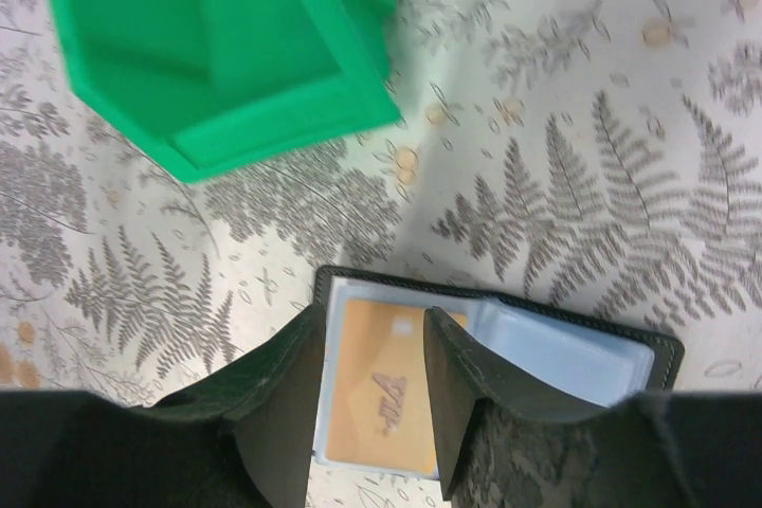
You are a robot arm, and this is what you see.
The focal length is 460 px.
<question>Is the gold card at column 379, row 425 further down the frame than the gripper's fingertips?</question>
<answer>yes</answer>
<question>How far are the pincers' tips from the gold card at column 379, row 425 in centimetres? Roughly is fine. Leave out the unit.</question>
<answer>10</answer>
